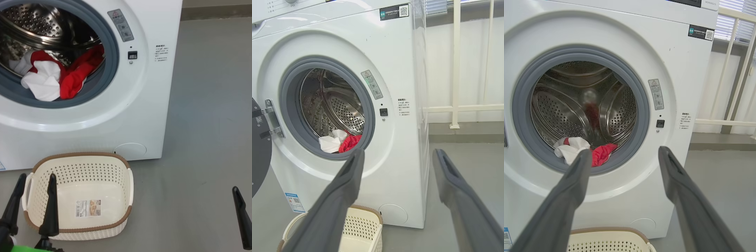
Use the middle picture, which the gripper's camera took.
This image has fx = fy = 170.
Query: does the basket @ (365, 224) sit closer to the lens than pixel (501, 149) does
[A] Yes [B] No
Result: [A] Yes
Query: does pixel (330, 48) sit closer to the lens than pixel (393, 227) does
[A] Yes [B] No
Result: [A] Yes
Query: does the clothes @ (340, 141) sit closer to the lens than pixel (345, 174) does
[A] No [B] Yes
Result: [A] No
